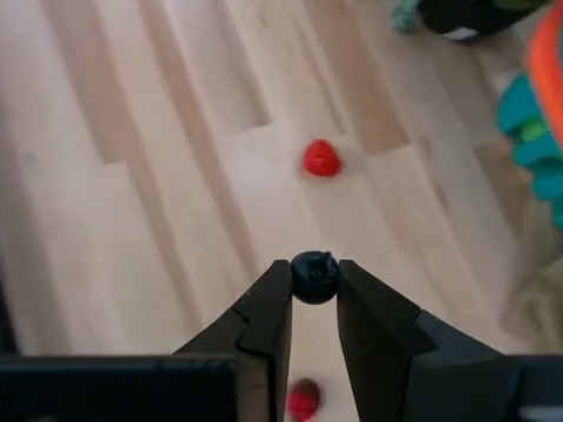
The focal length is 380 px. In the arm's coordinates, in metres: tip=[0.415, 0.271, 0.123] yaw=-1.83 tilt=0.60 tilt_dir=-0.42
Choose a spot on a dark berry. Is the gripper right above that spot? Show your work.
Dark berry: pixel (314, 278)
Where the gripper would land: (320, 280)
Gap right in the image: about -0.003 m
Gap up in the image: about 0.000 m
Image right, in the arm's axes = (cos(yaw), sin(yaw)) = (cos(-1.83), sin(-1.83)) = (-0.256, -0.967)
Image up, in the arm's axes = (-sin(yaw), cos(yaw)) = (0.967, -0.256)
Move = gap right * image right + gap up * image up = -0.003 * (-0.256, -0.967) + 0.000 * (0.967, -0.256) = (0.001, 0.003) m
New position = tip + move = (0.415, 0.271) + (0.001, 0.003) = (0.416, 0.274) m
Length of the move = sqrt(0.001^2 + 0.003^2) = 0.003 m
Lined up (within 0.02 m)? 0.003 < 0.02, so yes
